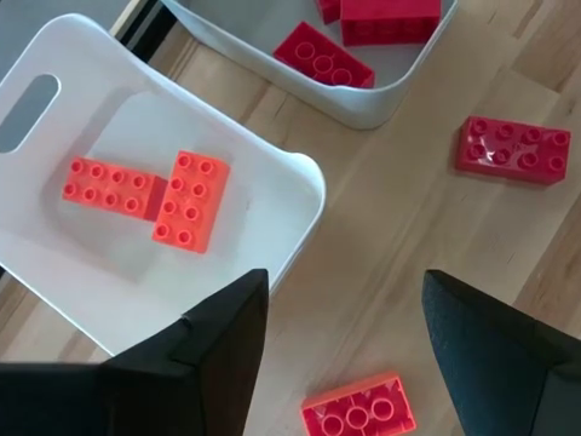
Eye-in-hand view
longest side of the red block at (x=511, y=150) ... 6 centimetres
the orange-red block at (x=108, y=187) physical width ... 3 centimetres
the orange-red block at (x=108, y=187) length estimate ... 7 centimetres
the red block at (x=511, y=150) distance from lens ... 25 centimetres
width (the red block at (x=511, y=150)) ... 3 centimetres
